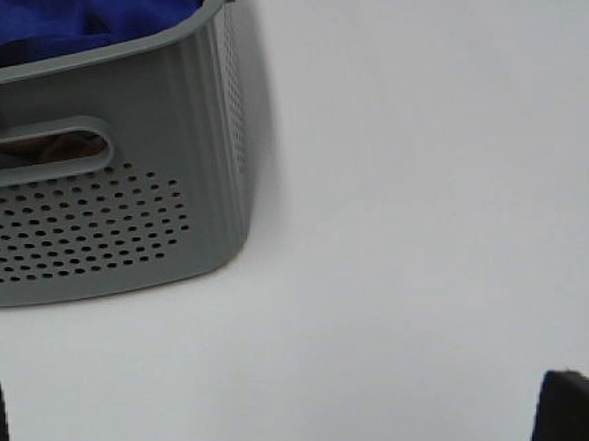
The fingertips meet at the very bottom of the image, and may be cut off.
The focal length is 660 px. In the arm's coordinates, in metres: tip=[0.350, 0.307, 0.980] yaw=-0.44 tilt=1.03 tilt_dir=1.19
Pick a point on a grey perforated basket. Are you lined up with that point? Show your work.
Grey perforated basket: pixel (72, 221)
Where the gripper would land if lowered straight down: below the picture
Offset right in the picture: about -0.125 m
Offset up in the picture: about 0.197 m
Picture right, in the arm's axes = (cos(yaw), sin(yaw)) = (cos(-0.44), sin(-0.44)) = (0.905, -0.426)
Picture up, in the arm's axes = (-sin(yaw), cos(yaw)) = (0.426, 0.905)
Move = offset right * picture right + offset up * picture up = -0.125 * (0.905, -0.426) + 0.197 * (0.426, 0.905) = (-0.029, 0.232) m
Target = tip + move = (0.350, 0.307) + (-0.029, 0.232) = (0.321, 0.539) m
Distance to move = sqrt((-0.029)^2 + 0.232^2) = 0.234 m
Lined up (within 0.02 m)? 0.234 >= 0.02, so no
